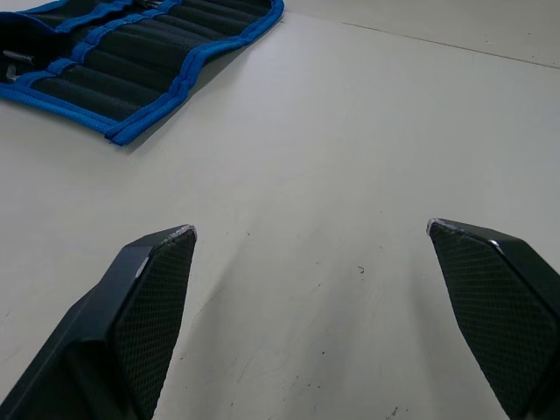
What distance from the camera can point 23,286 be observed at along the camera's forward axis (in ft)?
0.37

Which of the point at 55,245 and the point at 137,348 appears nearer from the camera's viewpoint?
the point at 137,348

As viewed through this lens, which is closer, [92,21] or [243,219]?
[243,219]

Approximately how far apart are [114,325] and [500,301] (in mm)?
74

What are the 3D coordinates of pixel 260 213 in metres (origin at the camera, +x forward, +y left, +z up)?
(0.138, 0.008, -0.002)

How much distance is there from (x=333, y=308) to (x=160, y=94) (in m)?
0.15

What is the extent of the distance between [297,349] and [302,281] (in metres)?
0.02

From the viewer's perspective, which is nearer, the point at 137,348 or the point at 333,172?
the point at 137,348

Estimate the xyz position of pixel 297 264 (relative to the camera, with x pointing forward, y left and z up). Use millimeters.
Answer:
(124, -6, -20)

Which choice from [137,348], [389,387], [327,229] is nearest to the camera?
[137,348]

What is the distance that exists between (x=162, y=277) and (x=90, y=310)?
0.058ft

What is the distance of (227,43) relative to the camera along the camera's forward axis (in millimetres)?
218

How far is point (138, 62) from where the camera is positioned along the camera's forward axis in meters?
0.21

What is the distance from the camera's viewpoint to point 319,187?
0.15 metres

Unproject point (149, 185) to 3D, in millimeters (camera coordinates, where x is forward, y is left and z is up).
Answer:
(144, 55, 10)

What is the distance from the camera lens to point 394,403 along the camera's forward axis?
0.313 feet

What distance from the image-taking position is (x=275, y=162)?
0.15 m

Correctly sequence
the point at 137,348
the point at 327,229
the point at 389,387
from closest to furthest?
the point at 137,348 → the point at 389,387 → the point at 327,229

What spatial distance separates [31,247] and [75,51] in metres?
0.15

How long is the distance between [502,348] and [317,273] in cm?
6.2

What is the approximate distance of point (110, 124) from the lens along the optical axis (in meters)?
0.17

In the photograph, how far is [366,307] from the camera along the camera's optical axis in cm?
11.4

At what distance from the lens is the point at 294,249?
0.13 m
